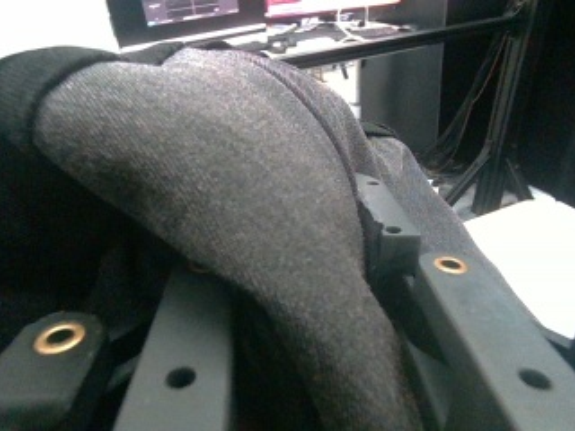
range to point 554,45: 48.8in.
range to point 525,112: 53.8in.
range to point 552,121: 51.6in.
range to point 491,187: 57.1in.
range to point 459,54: 55.0in.
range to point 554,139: 52.1in.
